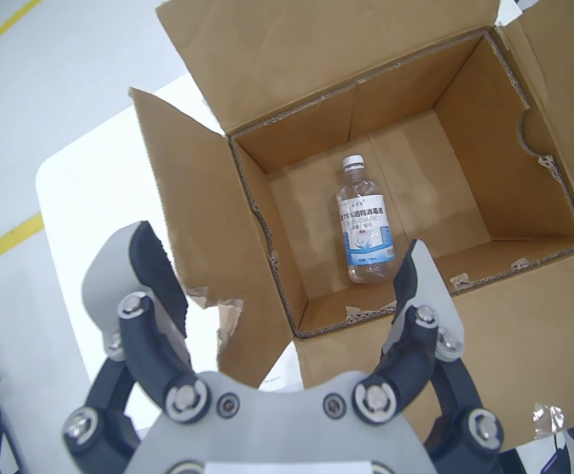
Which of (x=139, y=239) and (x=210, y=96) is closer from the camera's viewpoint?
(x=139, y=239)

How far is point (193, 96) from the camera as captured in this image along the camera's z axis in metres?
0.452

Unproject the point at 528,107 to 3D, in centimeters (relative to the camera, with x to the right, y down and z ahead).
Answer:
(23.9, -12.7, 22.7)

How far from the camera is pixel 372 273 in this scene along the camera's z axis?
0.341 meters

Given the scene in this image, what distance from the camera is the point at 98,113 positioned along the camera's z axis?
1.196 metres

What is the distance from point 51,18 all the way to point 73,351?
74.94 inches

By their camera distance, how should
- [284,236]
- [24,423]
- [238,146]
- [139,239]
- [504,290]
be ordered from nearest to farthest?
1. [139,239]
2. [504,290]
3. [238,146]
4. [284,236]
5. [24,423]

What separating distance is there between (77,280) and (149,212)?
212 mm

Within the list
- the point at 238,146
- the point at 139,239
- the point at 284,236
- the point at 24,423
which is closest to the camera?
the point at 139,239

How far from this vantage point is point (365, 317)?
0.249 m

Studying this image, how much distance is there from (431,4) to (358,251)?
0.271 meters

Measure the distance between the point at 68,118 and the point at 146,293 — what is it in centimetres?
171.2

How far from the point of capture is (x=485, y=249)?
1.093ft

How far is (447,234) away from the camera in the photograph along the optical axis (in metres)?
0.376

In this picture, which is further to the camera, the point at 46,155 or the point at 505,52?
the point at 46,155

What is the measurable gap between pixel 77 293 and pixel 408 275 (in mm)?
618

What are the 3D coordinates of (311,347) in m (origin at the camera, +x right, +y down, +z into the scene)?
(0.024, 0.109, 0.249)

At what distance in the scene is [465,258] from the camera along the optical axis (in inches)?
12.76

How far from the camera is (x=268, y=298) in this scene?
0.238 m

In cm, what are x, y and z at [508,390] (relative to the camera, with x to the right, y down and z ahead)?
(17.6, 12.2, 18.9)

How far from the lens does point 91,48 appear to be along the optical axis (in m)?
1.215

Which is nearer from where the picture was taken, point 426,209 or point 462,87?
point 462,87

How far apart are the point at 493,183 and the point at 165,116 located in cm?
39.2
